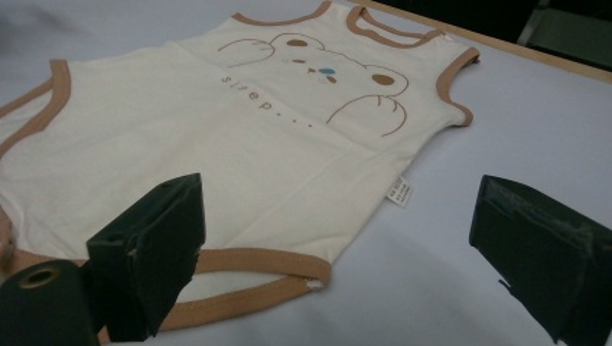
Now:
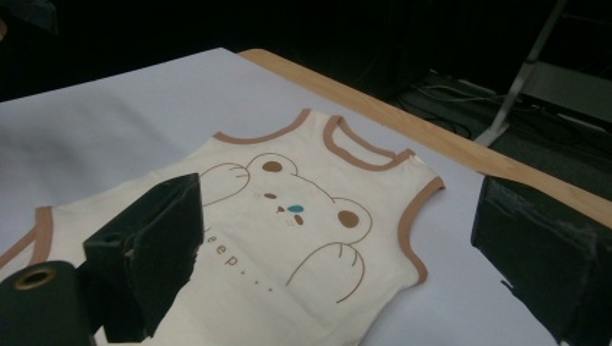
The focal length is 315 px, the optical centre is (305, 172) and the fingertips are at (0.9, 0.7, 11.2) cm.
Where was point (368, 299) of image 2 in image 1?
[415, 133]
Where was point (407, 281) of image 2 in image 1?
[454, 118]
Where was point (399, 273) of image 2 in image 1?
[444, 114]
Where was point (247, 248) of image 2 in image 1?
[281, 97]
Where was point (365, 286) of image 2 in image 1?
[410, 124]
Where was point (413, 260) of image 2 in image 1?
[456, 105]
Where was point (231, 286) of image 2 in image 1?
[268, 123]
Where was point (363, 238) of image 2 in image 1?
[401, 93]
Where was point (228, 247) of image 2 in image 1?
[261, 94]
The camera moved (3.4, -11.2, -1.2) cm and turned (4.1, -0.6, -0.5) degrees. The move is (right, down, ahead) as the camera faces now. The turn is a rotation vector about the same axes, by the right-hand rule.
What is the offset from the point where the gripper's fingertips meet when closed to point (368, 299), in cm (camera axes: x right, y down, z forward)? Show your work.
Same point in image 1: (415, 133)
Lens distortion: small
Corrected for the turn = (415, 133) rotated by (-4.1, 0.6, 0.5) degrees = (418, 157)
Parallax in y = 157 − 299 = -142 px
Pixels from centre = 157 − 172 = -15 px
Depth = (focal length × move down − pixels from centre × move ahead) / parallax = (315 × (-11.2) − (-15) × (-1.2)) / (-142) = (-3528 − 18) / (-142) = -3546 / (-142) = 25.0 cm
Right of the camera ≈ 5.1 cm
Down from the camera ≈ 10.2 cm
Offset = (right, down, depth) − fingertips = (5.1, 10.2, 25.0) − (0.9, 0.7, 11.2) = (4.2, 9.5, 13.8) cm
Between the fingers? no
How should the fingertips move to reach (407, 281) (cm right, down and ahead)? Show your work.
Same point in image 1: (454, 118)
Lens distortion: small
Corrected for the turn = (454, 118) rotated by (-4.1, 0.6, 0.5) degrees = (457, 142)
Parallax in y = 142 − 281 = -139 px
Pixels from centre = 142 − 172 = -30 px
Depth = (focal length × move down − pixels from centre × move ahead) / parallax = (315 × (-11.2) − (-30) × (-1.2)) / (-139) = (-3528 − 36) / (-139) = -3564 / (-139) = 25.6 cm
Right of the camera = (x − centre x) × depth / focal length = (407 − 305) × 25.6 / 315 = 8.3 cm
Down from the camera = (y − centre y) × depth / focal length = (281 − 172) × 25.6 / 315 = 8.9 cm
Offset = (right, down, depth) − fingertips = (8.3, 8.9, 25.6) − (0.9, 0.7, 11.2) = (7.4, 8.2, 14.4) cm
Between the fingers? no
